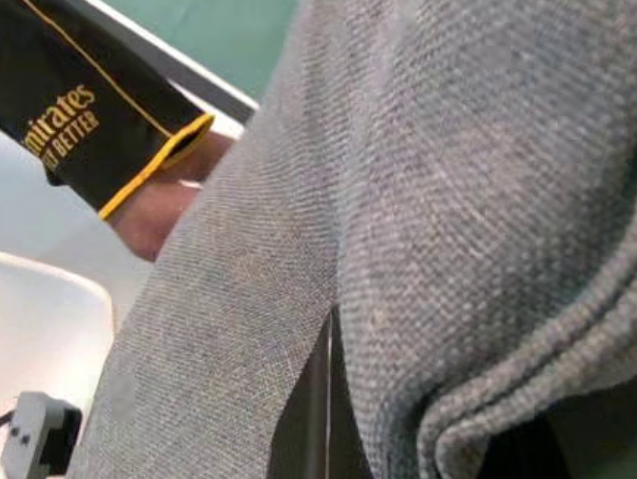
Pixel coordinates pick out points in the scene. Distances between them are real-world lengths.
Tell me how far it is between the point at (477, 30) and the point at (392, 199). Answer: around 20mm
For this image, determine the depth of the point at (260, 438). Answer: around 105mm
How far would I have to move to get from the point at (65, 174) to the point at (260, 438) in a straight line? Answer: around 762mm
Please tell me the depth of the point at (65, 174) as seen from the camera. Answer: around 787mm
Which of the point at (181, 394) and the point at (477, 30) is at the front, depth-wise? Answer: the point at (477, 30)
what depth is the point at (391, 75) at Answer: around 68mm
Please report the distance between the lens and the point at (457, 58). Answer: around 62mm
